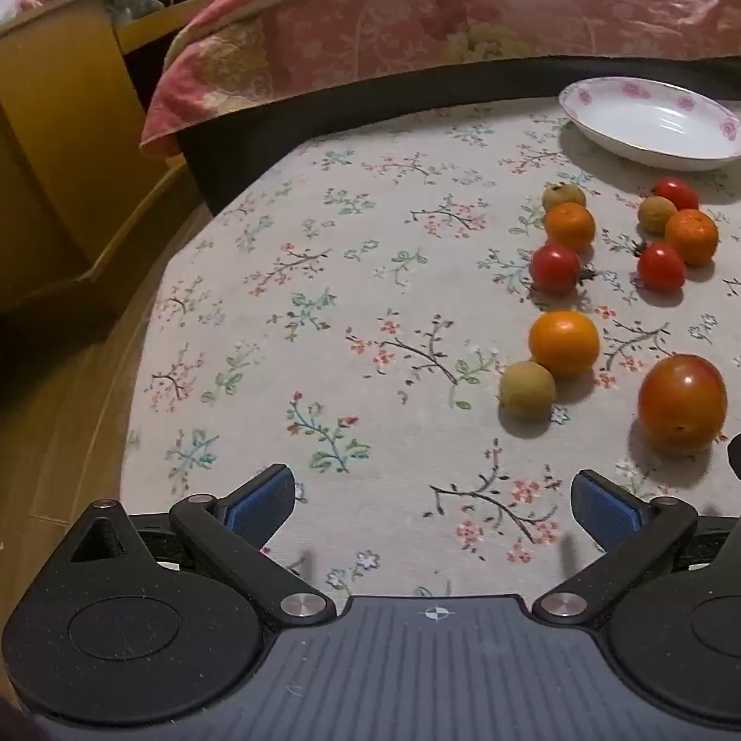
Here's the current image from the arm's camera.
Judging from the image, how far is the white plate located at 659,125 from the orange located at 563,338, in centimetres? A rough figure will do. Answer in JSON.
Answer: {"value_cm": 30}
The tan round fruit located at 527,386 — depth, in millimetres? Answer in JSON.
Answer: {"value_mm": 181}
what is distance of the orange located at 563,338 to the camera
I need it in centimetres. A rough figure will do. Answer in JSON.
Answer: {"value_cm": 18}
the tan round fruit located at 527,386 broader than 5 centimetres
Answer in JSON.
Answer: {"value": false}
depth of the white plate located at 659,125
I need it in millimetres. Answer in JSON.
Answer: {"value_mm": 330}
